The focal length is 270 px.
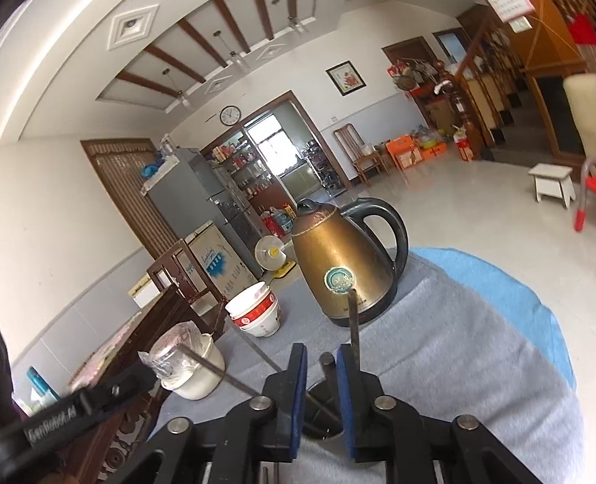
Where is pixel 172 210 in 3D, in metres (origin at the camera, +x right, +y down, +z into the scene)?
(-1.460, -0.397, 2.901)

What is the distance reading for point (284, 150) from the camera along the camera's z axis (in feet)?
15.367

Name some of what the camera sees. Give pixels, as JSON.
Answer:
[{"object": "dark handle", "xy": [328, 365]}]

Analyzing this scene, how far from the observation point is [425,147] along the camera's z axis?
3.665 metres

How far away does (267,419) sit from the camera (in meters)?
0.071

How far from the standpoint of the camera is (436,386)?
0.270m

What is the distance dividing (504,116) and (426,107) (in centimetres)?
215.0

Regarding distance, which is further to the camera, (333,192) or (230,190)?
(333,192)

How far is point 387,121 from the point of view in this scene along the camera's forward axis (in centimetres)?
423.2

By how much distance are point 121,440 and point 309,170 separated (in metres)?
4.784

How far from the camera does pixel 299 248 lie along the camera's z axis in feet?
1.553

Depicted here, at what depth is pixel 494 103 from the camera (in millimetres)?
2141

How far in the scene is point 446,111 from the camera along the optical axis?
11.904ft

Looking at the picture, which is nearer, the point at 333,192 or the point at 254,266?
the point at 254,266

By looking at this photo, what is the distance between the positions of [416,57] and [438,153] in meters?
2.127

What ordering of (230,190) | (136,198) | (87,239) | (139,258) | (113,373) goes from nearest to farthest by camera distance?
(113,373) → (87,239) → (139,258) → (136,198) → (230,190)

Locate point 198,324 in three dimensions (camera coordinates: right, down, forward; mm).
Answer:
(-420, 333, 1043)

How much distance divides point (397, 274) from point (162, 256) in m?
1.616
